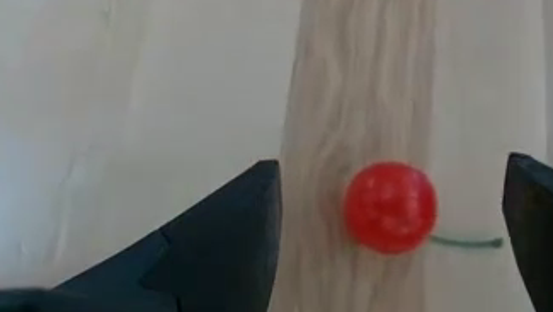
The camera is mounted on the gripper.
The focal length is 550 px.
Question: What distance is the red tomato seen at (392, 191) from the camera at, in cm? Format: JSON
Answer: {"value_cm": 14}

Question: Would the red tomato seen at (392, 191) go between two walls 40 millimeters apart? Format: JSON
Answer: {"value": true}

